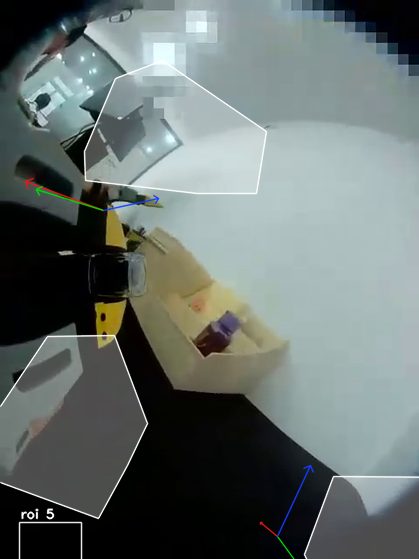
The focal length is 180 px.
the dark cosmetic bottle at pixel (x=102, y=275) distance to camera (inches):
3.6
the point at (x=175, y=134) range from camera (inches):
83.1
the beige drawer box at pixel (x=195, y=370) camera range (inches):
7.2
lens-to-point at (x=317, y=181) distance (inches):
21.7
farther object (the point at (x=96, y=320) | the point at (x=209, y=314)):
point at (x=209, y=314)
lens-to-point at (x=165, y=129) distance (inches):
79.0
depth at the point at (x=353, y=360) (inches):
10.0
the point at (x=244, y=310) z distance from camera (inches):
14.2
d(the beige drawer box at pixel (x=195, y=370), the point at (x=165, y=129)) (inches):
117.6
